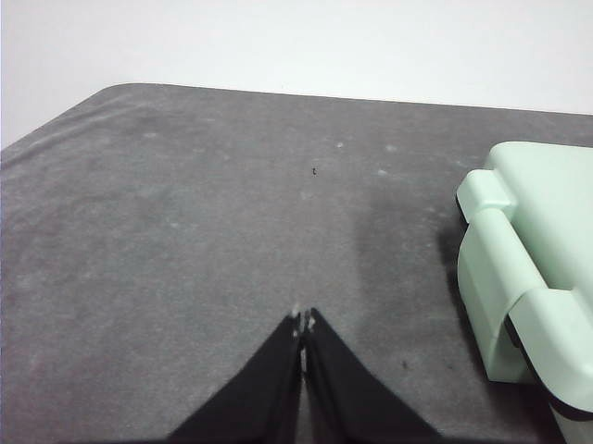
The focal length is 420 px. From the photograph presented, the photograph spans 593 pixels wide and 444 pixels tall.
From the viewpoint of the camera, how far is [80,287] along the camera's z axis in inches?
11.60

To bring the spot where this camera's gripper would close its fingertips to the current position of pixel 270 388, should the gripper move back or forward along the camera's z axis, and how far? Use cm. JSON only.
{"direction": "back", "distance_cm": 4.4}

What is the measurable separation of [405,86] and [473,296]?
487 millimetres

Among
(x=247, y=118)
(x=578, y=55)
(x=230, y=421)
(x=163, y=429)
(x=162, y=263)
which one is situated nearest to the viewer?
(x=230, y=421)

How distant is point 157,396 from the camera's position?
0.751ft

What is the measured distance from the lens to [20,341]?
0.832ft

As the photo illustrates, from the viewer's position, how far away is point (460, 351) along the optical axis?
263mm

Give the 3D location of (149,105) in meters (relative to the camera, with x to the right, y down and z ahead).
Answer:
(-0.221, -0.168, 0.607)

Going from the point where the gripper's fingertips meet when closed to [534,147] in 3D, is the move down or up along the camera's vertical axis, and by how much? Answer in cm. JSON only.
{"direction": "up", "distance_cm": 8.6}

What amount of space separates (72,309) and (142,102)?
16.77 inches

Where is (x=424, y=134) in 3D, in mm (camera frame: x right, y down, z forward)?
(163, -119, 568)

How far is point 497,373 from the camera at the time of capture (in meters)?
0.236

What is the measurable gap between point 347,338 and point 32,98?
2.327ft

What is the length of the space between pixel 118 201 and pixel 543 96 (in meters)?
0.638

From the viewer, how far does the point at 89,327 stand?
10.43 inches

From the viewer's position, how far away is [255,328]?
0.271 metres

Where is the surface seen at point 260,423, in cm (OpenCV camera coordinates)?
(-0.7, 3.3, 7.0)

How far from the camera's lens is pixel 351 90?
67.5 centimetres

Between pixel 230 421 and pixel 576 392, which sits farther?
pixel 576 392

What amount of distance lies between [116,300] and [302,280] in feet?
0.423

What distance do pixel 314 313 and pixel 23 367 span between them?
209mm

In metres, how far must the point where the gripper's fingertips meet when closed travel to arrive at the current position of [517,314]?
0.125

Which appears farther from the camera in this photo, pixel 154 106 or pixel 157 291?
pixel 154 106

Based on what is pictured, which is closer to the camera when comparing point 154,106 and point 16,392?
point 16,392

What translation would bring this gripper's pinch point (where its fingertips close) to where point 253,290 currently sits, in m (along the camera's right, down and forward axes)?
(-0.037, 0.019, 0.177)

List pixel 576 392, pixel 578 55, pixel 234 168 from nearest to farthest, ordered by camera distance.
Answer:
pixel 576 392 → pixel 234 168 → pixel 578 55

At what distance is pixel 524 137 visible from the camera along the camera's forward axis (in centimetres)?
57.5
